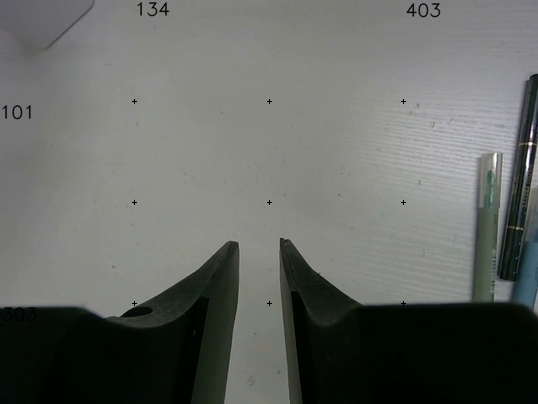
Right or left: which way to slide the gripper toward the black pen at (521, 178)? right
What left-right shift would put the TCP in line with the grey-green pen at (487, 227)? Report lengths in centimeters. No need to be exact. 15 cm to the right
